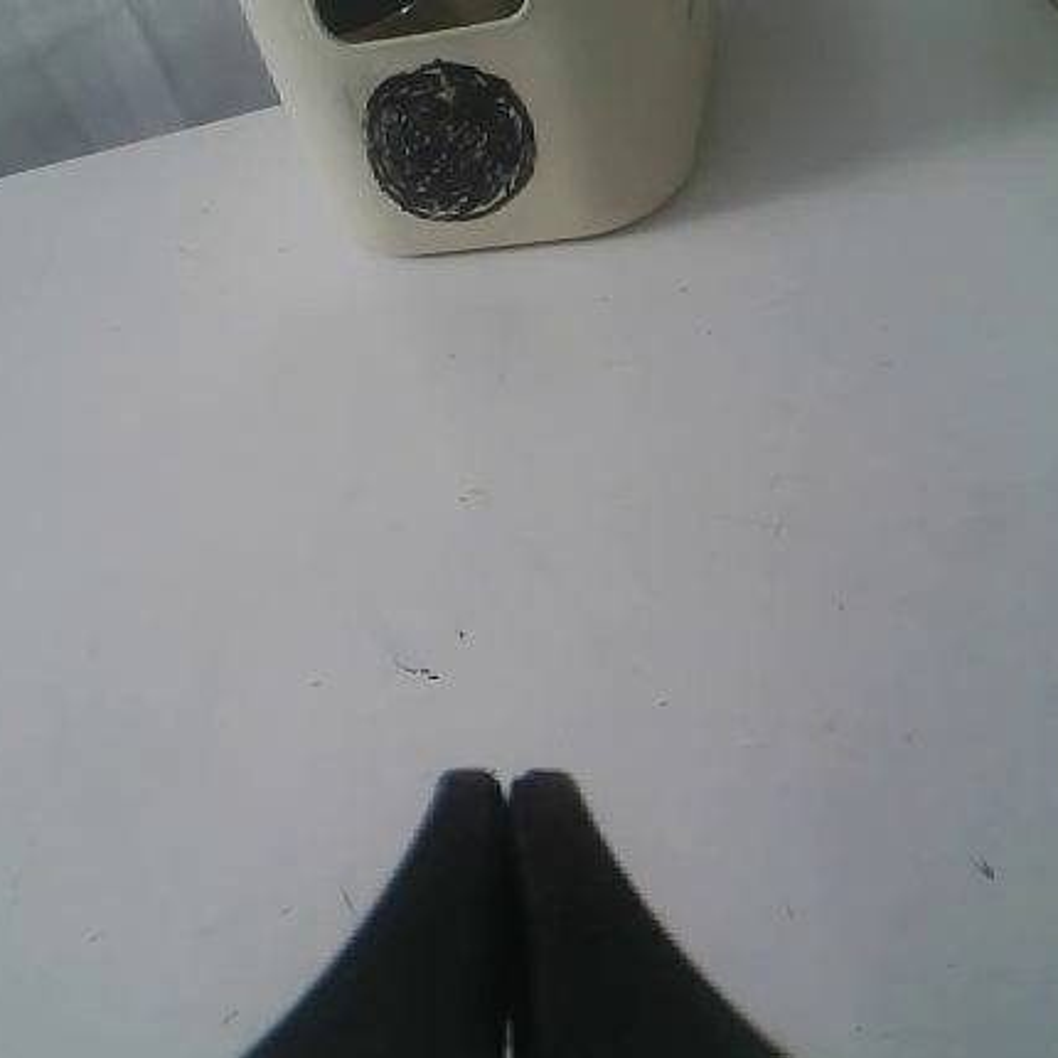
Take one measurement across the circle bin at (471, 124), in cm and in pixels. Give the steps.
Real span ≈ 15.5 cm
Opposite edges: (298, 127), (697, 127)
Apparent span = 697 - 298 = 399 px
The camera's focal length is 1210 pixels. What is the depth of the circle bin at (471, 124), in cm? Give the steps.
Distance from the camera = focal length * real span / apparent span = 1210 * 15.5 / 399 = 47.0 cm
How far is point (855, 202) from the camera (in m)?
0.460
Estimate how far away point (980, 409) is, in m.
0.355
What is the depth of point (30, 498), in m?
0.441
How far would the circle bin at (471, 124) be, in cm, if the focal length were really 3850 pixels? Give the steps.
Distance from the camera = focal length * real span / apparent span = 3850 * 15.5 / 399 = 149.6 cm
